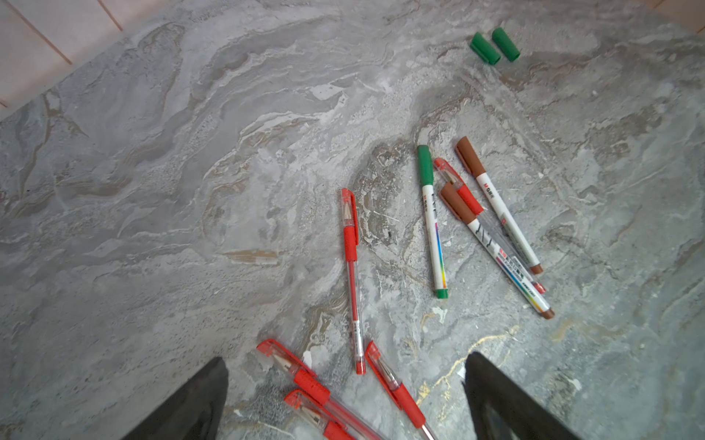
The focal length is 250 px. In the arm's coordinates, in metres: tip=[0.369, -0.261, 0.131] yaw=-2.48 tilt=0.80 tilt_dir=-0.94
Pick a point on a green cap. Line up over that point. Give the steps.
Green cap: pixel (500, 39)
Going straight down, the gripper lands at: (341, 338)
Offset right in the image: about 0.190 m
Offset up in the image: about 0.312 m
Image right, in the arm's axes = (cos(yaw), sin(yaw)) = (cos(-2.48), sin(-2.48)) = (-0.789, -0.614)
Image up, in the arm's axes = (-sin(yaw), cos(yaw)) = (0.614, -0.789)
Move = offset right * image right + offset up * image up = 0.190 * (-0.789, -0.614) + 0.312 * (0.614, -0.789) = (0.042, -0.363) m
Target = tip + move = (0.369, -0.261) + (0.042, -0.363) = (0.411, -0.624) m
Length of the move = sqrt(0.042^2 + (-0.363)^2) = 0.365 m
Already lined up (within 0.02 m)? 0.365 >= 0.02, so no
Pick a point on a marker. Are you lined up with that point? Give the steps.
Marker: pixel (424, 153)
Going straight down, the gripper lands at: (341, 338)
Offset right in the image: about 0.081 m
Offset up in the image: about 0.160 m
Image right, in the arm's axes = (cos(yaw), sin(yaw)) = (cos(-2.48), sin(-2.48)) = (-0.789, -0.614)
Image up, in the arm's axes = (-sin(yaw), cos(yaw)) = (0.614, -0.789)
Move = offset right * image right + offset up * image up = 0.081 * (-0.789, -0.614) + 0.160 * (0.614, -0.789) = (0.034, -0.176) m
Target = tip + move = (0.369, -0.261) + (0.034, -0.176) = (0.403, -0.437) m
Length of the move = sqrt(0.034^2 + (-0.176)^2) = 0.179 m
Lined up (within 0.02 m)? 0.179 >= 0.02, so no
